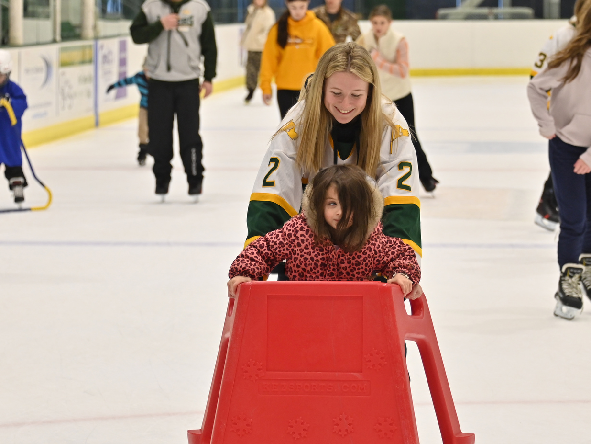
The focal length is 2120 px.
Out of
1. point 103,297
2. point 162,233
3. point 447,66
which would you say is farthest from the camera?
point 447,66

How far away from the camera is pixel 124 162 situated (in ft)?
57.3

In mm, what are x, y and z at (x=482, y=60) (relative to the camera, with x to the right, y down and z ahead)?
(3173, -2731, 35937)

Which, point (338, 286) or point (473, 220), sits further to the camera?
point (473, 220)

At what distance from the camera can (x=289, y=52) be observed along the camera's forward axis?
13905mm

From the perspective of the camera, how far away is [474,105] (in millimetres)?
26664

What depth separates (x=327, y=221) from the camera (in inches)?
170

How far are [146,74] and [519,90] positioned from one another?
17.3 metres

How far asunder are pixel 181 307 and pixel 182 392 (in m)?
2.10

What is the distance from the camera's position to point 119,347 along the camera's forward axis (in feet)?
23.8

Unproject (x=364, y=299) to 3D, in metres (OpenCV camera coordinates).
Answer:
(0.13, 0.15, 4.06)

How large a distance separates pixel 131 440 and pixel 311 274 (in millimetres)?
1225

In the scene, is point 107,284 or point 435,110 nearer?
point 107,284

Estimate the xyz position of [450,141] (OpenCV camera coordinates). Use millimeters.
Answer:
(1461, -756, 19959)

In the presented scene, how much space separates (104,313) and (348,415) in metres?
4.09

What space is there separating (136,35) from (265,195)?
334 inches

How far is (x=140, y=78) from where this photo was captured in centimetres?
1559

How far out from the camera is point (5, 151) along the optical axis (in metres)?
12.5

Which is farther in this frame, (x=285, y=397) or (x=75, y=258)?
(x=75, y=258)

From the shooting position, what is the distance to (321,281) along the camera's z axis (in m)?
4.07

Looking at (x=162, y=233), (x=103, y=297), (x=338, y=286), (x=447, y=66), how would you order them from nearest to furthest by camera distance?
1. (x=338, y=286)
2. (x=103, y=297)
3. (x=162, y=233)
4. (x=447, y=66)

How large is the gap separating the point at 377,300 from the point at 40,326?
12.9ft

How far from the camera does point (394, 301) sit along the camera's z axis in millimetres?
4083
